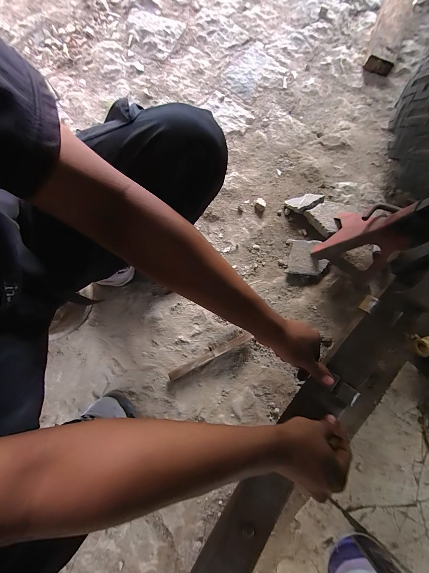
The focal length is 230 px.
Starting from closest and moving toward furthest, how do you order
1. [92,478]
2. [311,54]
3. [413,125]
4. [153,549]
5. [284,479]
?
[92,478] < [284,479] < [153,549] < [413,125] < [311,54]

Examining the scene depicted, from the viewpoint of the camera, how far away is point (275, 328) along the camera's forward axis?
1.030ft

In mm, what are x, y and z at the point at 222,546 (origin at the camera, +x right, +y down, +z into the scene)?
(11, 382, 344)

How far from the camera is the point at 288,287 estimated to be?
0.667 meters

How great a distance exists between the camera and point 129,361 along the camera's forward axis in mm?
621

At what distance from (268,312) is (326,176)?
0.650 meters

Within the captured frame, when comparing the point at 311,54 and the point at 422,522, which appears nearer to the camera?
the point at 422,522

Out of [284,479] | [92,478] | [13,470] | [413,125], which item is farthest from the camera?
[413,125]

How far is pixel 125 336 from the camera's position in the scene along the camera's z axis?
641 mm

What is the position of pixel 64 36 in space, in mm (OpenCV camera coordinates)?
(-498, -829, 777)

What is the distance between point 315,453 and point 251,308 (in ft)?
0.625

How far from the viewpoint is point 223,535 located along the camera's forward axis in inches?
13.75

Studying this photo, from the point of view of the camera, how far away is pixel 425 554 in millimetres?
536

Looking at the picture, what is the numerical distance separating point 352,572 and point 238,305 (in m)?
0.630

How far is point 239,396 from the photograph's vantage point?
0.597 meters

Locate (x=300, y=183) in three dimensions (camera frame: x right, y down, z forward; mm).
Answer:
(274, -329, 747)

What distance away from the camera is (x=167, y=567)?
51.2 cm

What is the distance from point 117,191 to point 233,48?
92.9 centimetres

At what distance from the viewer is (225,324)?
64.4 centimetres

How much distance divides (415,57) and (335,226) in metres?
0.665

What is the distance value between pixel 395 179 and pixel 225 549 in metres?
0.939

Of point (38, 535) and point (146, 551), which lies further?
point (146, 551)
